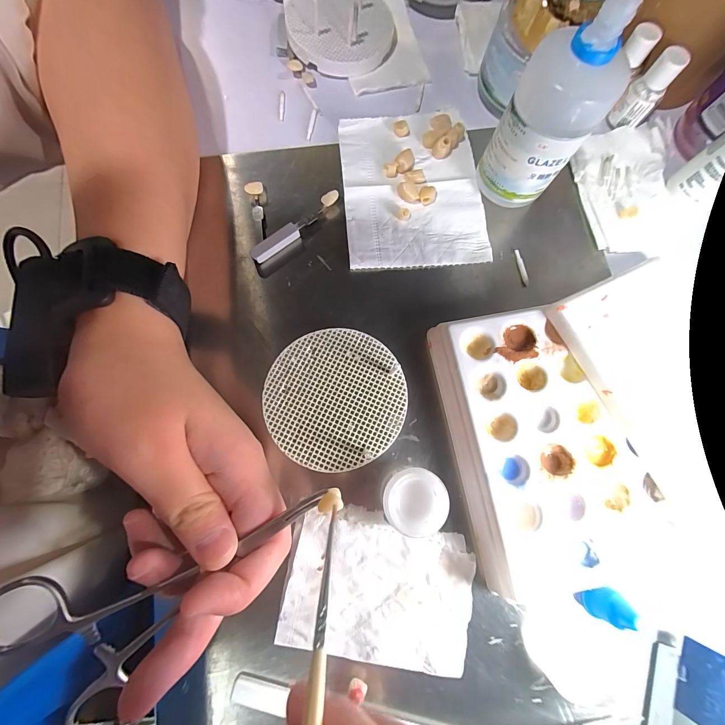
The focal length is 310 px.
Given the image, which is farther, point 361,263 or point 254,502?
point 361,263

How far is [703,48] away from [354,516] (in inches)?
14.06

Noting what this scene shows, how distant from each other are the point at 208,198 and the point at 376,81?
15.1 cm

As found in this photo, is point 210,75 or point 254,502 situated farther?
point 210,75

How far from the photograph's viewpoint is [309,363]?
17.6 centimetres

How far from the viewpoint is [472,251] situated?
0.664 ft

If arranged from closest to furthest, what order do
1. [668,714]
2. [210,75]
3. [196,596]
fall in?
[196,596] < [668,714] < [210,75]

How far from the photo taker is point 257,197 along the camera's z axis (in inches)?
8.25

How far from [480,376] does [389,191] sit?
0.449 ft

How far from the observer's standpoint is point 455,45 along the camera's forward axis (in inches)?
9.57

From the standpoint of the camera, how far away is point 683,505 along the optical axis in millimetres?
167

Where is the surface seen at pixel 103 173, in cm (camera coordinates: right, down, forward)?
(-12.2, -8.9, 14.8)

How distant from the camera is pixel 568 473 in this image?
0.155 metres

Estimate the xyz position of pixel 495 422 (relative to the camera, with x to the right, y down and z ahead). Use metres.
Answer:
(0.070, 0.031, 0.165)

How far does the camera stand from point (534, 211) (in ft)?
0.699

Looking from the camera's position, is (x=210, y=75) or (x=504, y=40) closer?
(x=504, y=40)

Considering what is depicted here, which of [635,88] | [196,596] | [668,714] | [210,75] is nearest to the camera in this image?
[196,596]

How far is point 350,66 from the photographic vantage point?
0.226m

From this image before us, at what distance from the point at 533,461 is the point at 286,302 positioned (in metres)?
0.162

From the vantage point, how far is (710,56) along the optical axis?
0.201 metres

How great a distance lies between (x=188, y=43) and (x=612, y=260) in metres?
0.344

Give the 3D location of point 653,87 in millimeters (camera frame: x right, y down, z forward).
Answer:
(187, -177, 202)

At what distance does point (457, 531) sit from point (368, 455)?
6.3 centimetres
